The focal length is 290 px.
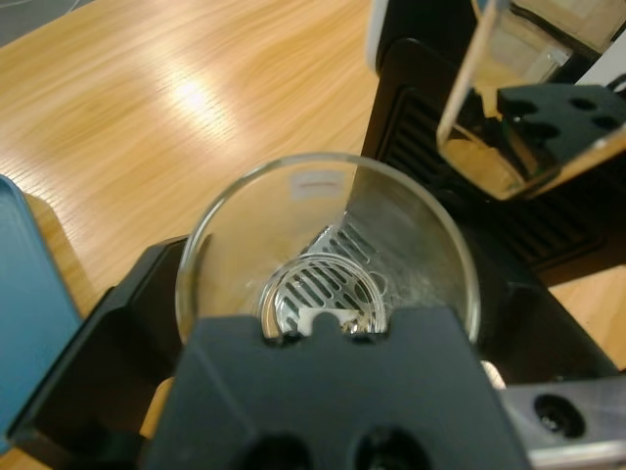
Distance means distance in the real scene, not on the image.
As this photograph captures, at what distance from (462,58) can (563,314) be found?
62mm

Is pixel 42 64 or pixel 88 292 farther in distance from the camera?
pixel 42 64

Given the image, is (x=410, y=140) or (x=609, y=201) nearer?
(x=609, y=201)

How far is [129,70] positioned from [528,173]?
0.29 m

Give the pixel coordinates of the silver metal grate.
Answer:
(318,284)

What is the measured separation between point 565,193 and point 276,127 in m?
0.19

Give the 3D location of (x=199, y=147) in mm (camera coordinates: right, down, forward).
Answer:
(-87, -76, 209)

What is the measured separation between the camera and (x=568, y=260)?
0.08m

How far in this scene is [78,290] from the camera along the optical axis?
168 millimetres

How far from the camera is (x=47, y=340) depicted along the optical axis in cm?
15.6

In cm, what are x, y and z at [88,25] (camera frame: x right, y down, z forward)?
(-20.2, -20.0, 24.5)

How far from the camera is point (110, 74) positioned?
226 mm

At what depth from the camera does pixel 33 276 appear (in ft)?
0.55

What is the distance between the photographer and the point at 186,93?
22.5cm

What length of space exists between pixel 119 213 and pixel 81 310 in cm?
6.3

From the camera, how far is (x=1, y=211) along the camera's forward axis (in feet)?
0.59

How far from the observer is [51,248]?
17.5 cm

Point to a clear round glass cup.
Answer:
[328, 249]

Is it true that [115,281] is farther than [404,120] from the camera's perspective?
Yes
